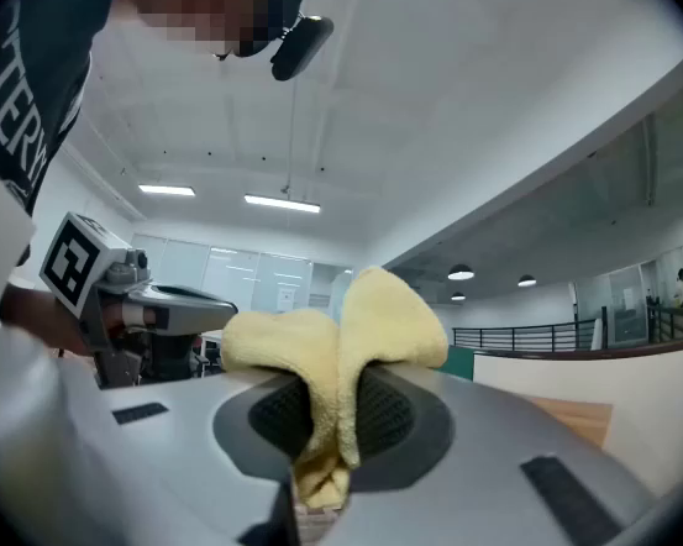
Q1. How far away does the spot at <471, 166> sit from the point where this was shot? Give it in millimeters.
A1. 1400

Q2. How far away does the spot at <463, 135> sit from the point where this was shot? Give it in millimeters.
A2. 1440

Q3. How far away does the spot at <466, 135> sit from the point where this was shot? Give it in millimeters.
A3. 1409

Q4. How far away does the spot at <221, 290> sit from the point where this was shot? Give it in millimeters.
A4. 3231

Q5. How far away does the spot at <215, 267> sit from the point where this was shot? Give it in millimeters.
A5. 3276

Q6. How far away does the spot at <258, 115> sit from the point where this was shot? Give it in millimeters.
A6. 2029

